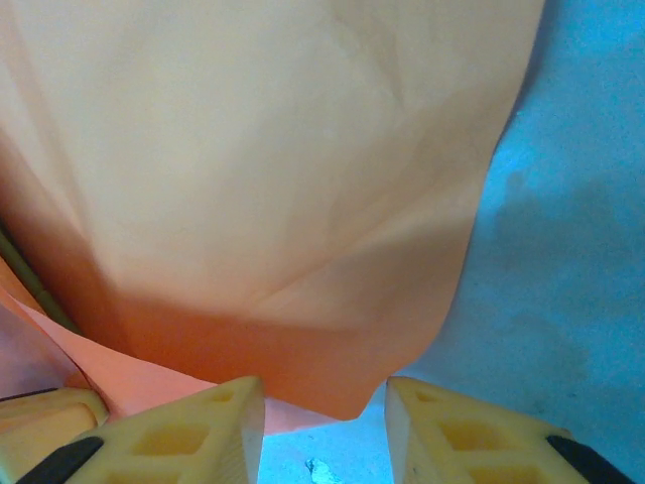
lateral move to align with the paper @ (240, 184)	Left 2.2 cm.
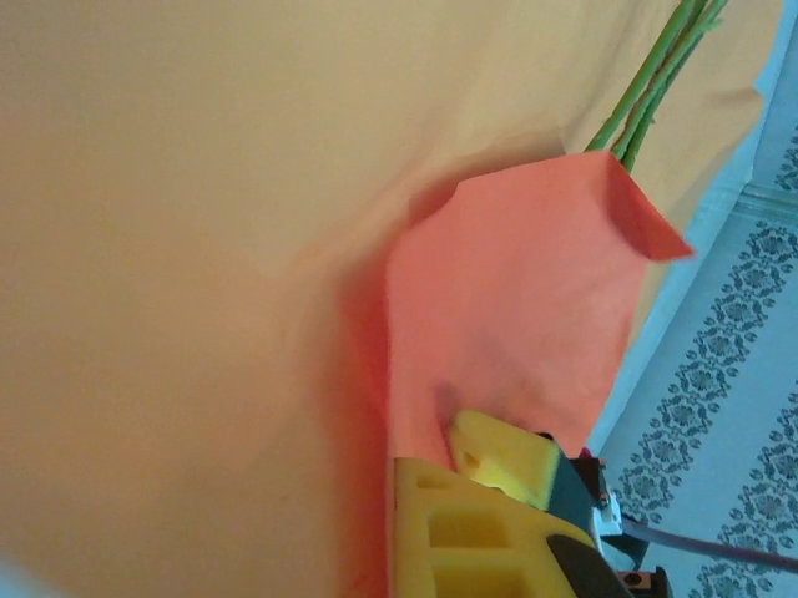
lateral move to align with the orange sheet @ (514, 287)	Right 4.8 cm.
